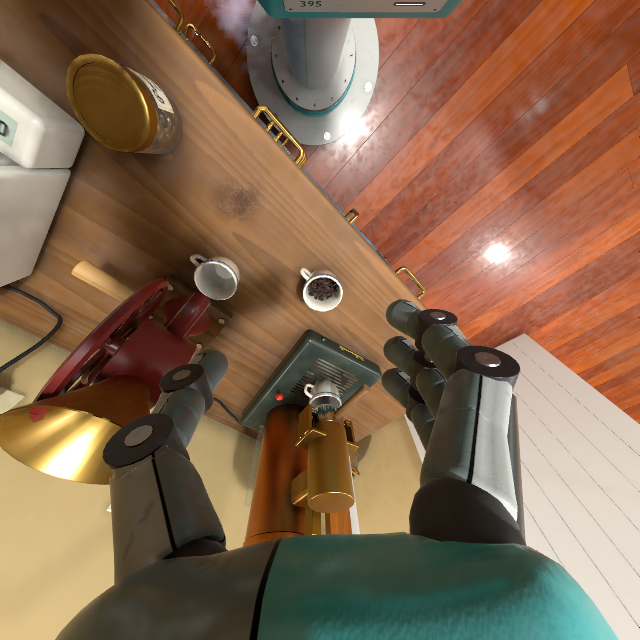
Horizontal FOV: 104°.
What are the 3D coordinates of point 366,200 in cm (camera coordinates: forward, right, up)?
(118.7, 22.5, 57.8)

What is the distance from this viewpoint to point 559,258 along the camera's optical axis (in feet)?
4.53

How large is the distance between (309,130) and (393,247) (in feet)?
2.17

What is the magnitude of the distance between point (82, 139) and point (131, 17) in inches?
5.51

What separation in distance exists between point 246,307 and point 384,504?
1983mm

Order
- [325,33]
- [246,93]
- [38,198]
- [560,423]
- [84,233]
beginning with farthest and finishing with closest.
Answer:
[560,423], [246,93], [325,33], [84,233], [38,198]

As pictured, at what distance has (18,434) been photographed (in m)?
0.21

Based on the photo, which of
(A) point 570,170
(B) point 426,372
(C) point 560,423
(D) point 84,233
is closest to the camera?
(B) point 426,372

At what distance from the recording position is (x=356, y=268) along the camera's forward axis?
1.360 feet

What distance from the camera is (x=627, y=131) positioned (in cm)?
107.3

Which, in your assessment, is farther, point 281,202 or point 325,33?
point 325,33

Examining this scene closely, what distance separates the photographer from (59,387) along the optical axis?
0.663 ft

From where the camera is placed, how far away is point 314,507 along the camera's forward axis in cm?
33.4

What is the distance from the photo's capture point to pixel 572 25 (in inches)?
35.26

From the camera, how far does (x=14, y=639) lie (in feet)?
0.92

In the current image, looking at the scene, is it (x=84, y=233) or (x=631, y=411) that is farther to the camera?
(x=631, y=411)

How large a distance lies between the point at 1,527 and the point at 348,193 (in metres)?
1.34

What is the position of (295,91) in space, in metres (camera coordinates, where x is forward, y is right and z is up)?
(0.864, -0.086, 0.805)

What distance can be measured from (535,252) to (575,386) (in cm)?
74.4

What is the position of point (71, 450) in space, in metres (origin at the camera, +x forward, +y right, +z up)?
(0.241, -0.244, -0.128)

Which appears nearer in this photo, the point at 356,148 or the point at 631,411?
the point at 356,148

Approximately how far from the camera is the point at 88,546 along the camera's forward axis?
0.36 meters

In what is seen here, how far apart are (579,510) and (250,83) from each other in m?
2.18
